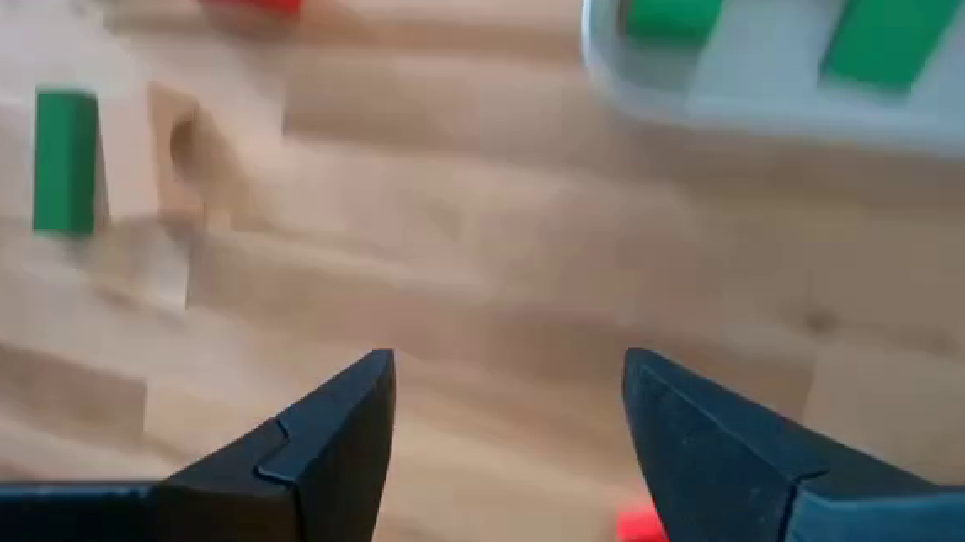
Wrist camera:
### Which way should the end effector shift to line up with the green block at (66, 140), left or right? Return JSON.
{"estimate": "left"}

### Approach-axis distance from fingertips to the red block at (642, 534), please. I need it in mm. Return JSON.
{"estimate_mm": 75}

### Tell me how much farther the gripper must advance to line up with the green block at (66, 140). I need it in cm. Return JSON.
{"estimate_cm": 19.1}

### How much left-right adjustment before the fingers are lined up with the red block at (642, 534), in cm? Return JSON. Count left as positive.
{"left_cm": -6.2}

